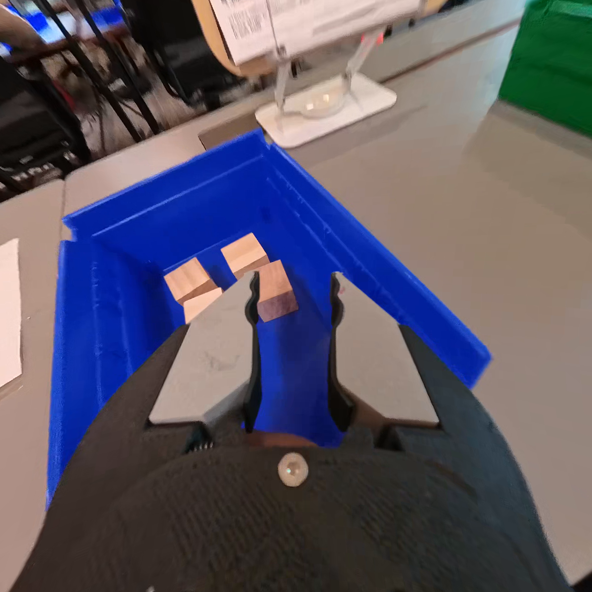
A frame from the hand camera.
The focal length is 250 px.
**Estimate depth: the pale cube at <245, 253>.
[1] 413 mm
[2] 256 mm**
2

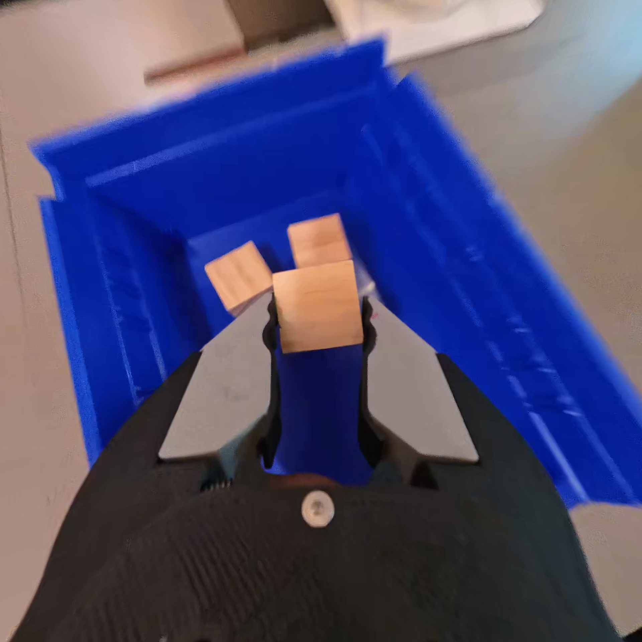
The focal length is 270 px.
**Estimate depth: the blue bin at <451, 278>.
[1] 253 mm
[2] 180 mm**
2

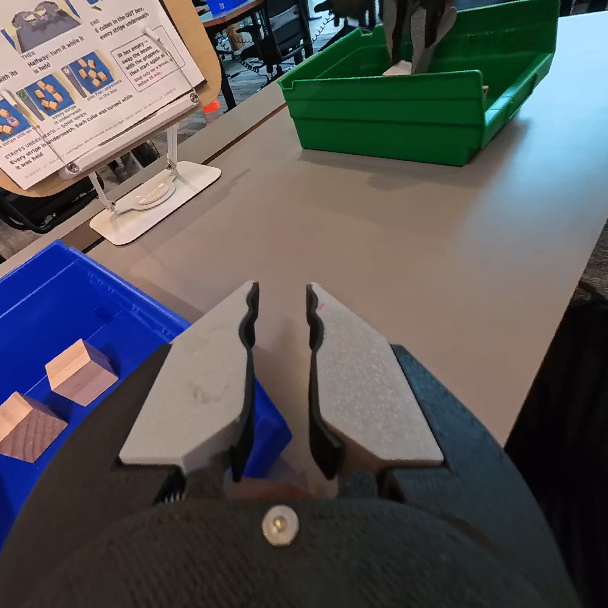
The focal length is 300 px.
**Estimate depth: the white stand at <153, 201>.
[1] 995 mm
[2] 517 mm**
2

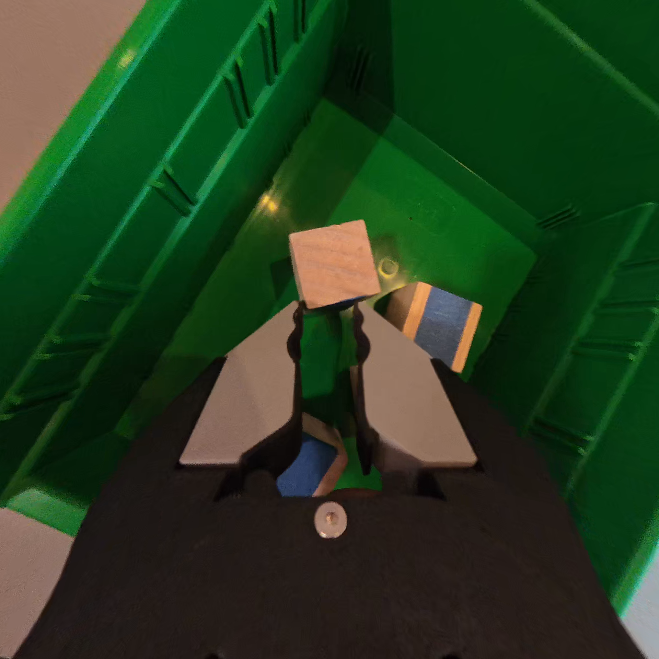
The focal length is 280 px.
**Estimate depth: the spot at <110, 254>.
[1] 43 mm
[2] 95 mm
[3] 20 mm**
2

